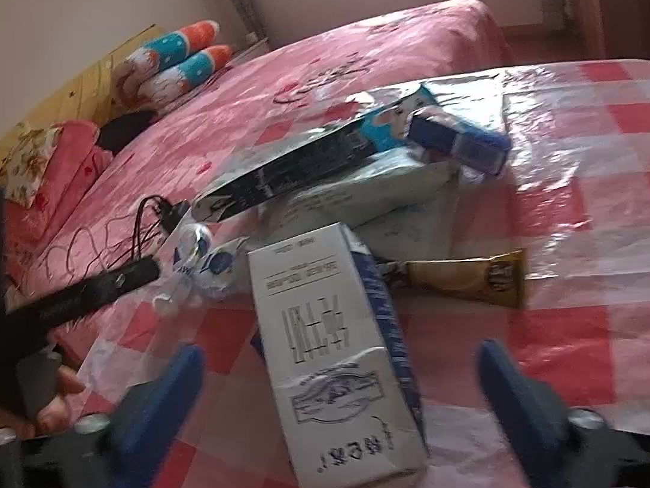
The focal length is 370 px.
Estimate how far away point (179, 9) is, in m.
2.27
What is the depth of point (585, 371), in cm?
14.2
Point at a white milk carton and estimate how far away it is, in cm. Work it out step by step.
Pixel: (335, 355)
Endpoints: (271, 382), (404, 346)
Span in pixels = √((404 - 271)² + (382 - 346)²) = 138 px
Actual span ≈ 6.1 cm
Depth = focal length × actual span / span in pixels = 370 × 6.1 / 138 = 16.4 cm
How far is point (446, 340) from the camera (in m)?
0.19
